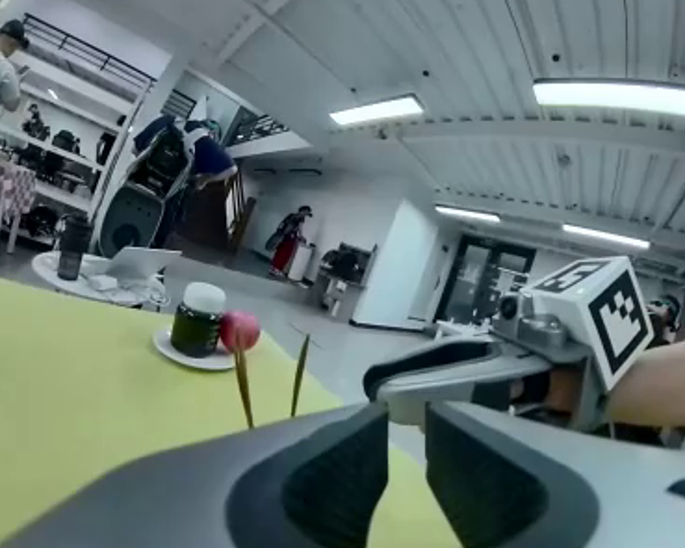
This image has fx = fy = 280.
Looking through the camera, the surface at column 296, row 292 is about 4.197 m away.
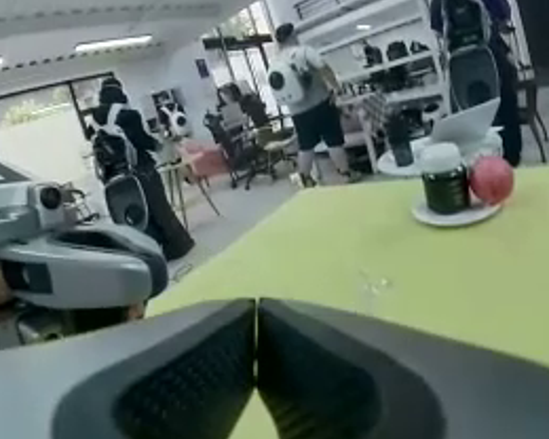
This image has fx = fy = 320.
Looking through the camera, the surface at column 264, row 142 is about 3.746 m away.
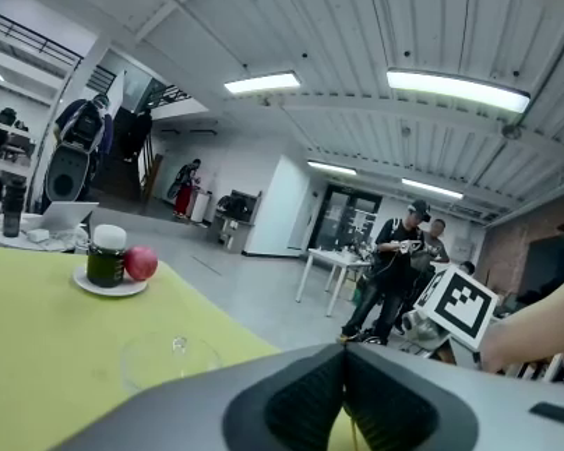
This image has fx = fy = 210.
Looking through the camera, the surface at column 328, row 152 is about 4.090 m away.
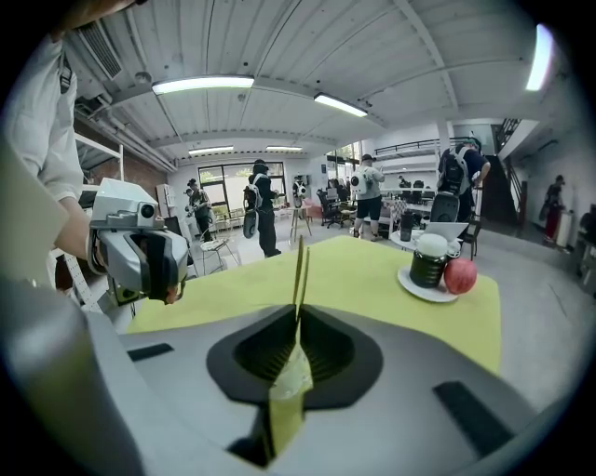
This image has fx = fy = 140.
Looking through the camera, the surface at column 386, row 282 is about 0.283 m away.
